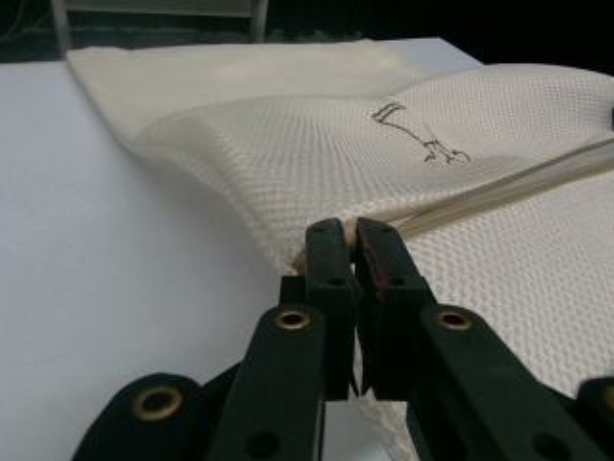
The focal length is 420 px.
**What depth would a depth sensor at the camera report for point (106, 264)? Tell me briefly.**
Looks like 22.8cm.

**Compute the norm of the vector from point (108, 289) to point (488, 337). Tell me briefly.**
About 20.3cm apart.

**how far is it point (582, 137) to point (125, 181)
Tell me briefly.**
~34.6cm

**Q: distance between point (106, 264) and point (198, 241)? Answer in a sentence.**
I get 5.3cm.

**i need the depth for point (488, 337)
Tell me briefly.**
6.6cm.

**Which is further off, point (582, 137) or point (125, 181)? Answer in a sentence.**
Point (582, 137) is further.

